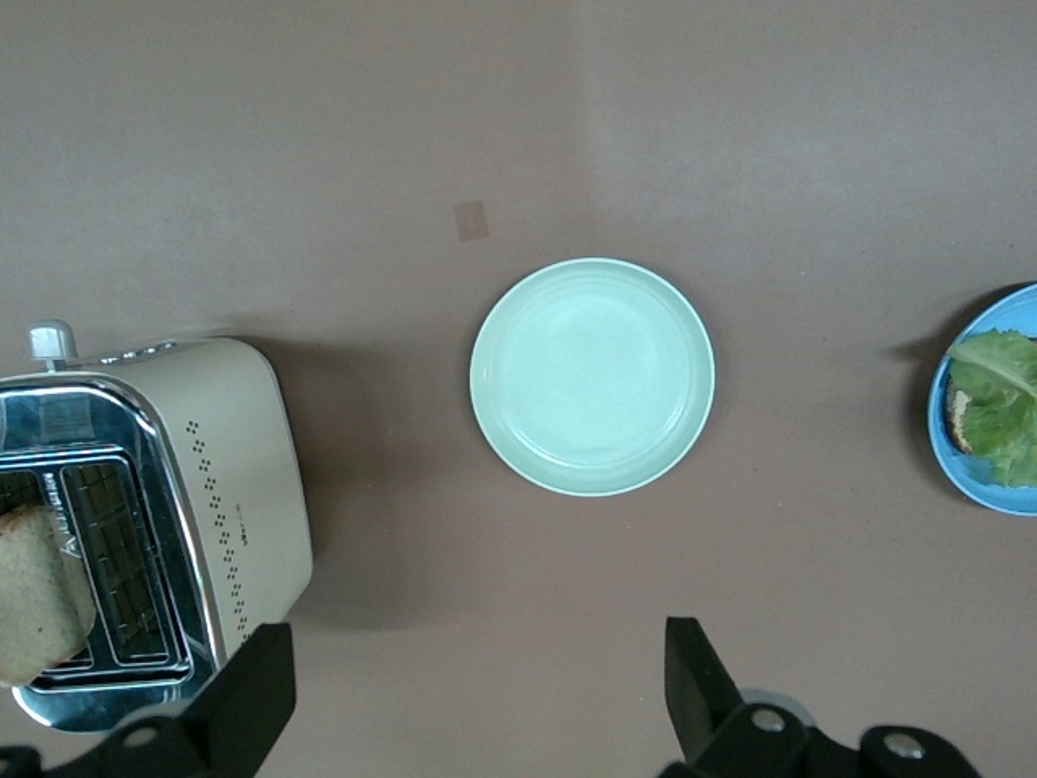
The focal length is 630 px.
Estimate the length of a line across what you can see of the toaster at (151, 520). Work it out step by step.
Actual span ≈ 18.6 cm
Edges: (55, 527), (306, 509)
Span in the image = √((306 - 55)² + (527 - 509)²) = 252 px
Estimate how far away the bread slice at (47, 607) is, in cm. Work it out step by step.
Actual span ≈ 10.1 cm
Edges: (47, 508), (47, 666)
Span in the image = 666 - 508 = 158 px
Distance = focal length · actual span / span in the image = 630 · 10.1 / 158 = 40.3 cm
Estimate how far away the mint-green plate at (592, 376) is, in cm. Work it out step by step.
Actual span ≈ 19.9 cm
Edges: (470, 376), (713, 376)
Span in the image = 713 - 470 = 243 px
Distance = focal length · actual span / span in the image = 630 · 19.9 / 243 = 51.6 cm
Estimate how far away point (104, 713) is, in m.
0.422
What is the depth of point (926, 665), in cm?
58.7
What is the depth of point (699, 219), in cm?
50.2
